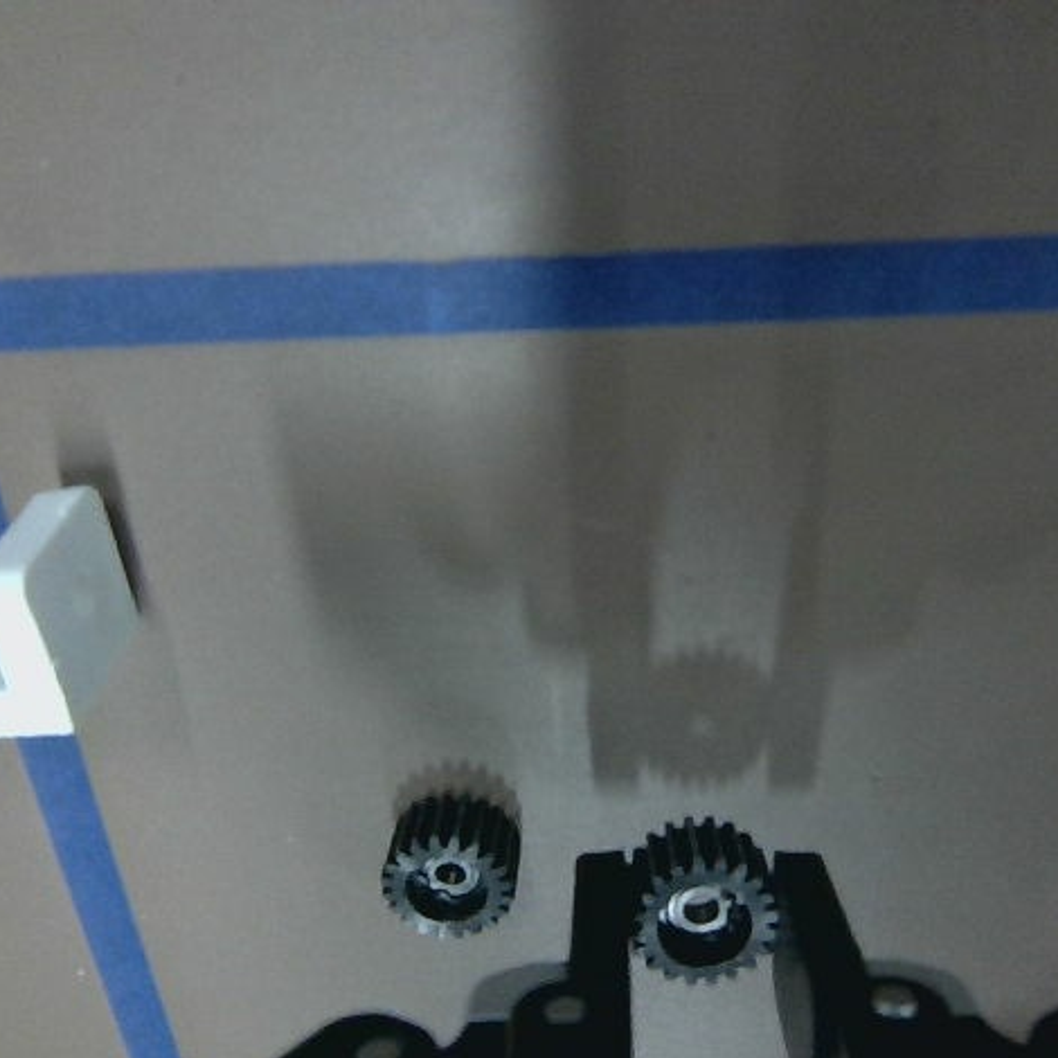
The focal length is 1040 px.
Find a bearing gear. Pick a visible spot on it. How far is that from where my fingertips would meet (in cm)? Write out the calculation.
Where the fingertips would meet: pixel (699, 918), depth ≈ 16.0 cm
Bearing gear: pixel (705, 924), depth ≈ 13.8 cm
Forward = object depth - fingertip depth = 13.8 - 16.0 = -2.2 cm
Right of the fingertips ≈ -0.1 cm
Down from the fingertips ≈ -0.7 cm
Straight-line distance = sqrt(forward^2 + right^2 + down^2) = sqrt((-2.2)^2 + (-0.1)^2 + (-0.7)^2) = 2.3 cm
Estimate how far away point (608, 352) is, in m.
0.141
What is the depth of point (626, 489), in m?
0.150
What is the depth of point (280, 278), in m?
0.138
